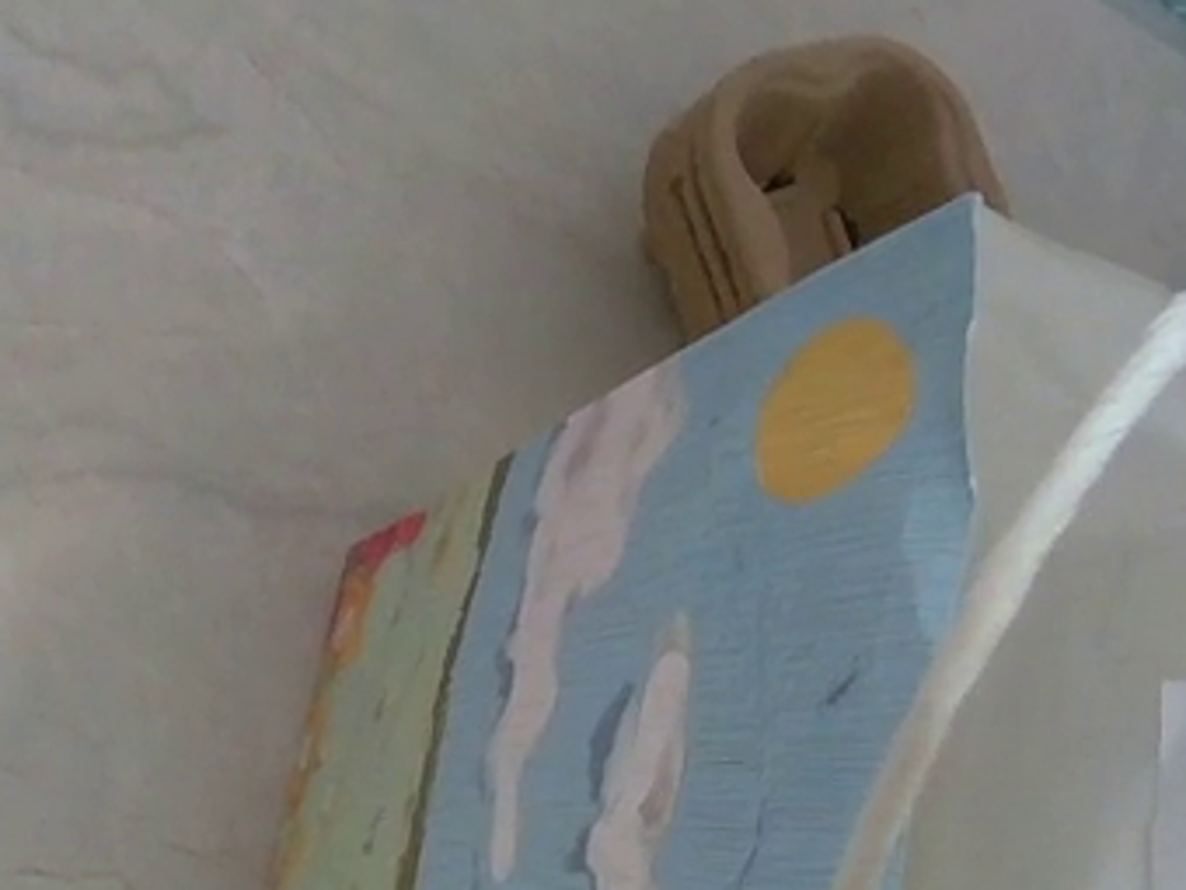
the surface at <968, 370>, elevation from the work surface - 266mm
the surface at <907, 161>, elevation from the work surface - 68mm
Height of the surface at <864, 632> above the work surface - 255mm
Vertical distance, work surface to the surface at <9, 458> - 0mm
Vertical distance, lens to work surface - 404mm
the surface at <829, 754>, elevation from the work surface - 252mm
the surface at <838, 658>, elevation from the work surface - 251mm
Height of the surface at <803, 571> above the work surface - 241mm
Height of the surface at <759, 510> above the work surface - 229mm
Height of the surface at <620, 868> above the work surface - 211mm
